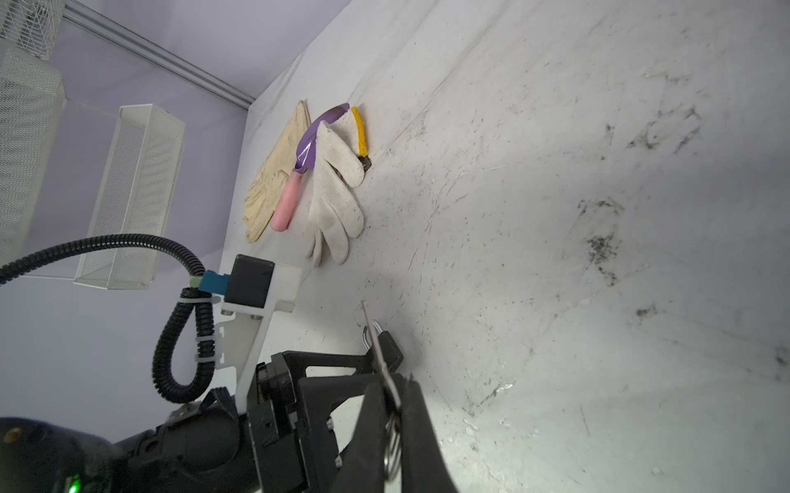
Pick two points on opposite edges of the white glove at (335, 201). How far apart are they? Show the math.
Physical size ≈ 17.0 cm
Opposite edges: (333, 258), (339, 119)
Size in pixels = √((339 − 333)² + (258 − 119)²) = 139 px
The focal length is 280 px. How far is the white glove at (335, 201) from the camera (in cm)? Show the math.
Distance = focal length × physical size ÷ size in pixels = 280 × 17.0 ÷ 139 = 34.2 cm
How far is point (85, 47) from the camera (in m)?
0.565
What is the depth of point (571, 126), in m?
0.185
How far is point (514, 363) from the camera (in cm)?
18.3
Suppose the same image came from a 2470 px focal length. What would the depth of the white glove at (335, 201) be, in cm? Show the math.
Distance = focal length × physical size ÷ size in pixels = 2470 × 17.0 ÷ 139 = 302.1 cm
